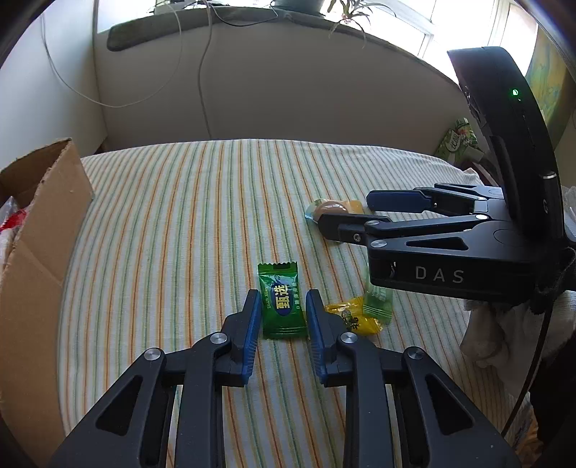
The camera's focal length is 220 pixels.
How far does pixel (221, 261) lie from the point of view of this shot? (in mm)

138 mm.

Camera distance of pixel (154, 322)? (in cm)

10.6 cm.

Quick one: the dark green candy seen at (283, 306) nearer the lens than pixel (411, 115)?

Yes.

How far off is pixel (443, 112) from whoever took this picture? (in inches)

21.9 in.

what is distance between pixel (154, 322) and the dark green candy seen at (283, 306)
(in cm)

7.7 cm.

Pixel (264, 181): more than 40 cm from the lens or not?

No.

